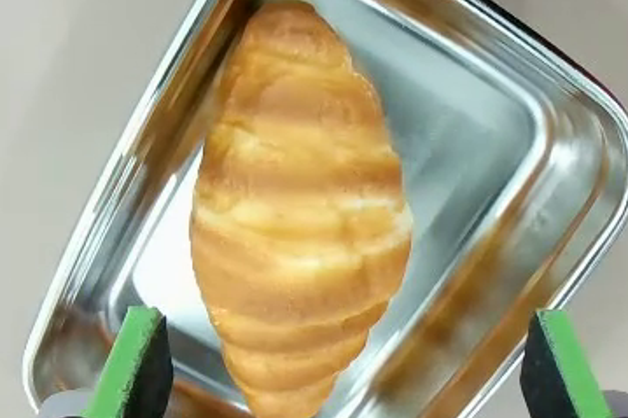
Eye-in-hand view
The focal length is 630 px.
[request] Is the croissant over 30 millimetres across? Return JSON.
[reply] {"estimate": true}
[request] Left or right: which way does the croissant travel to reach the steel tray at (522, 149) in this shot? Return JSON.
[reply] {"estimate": "right"}
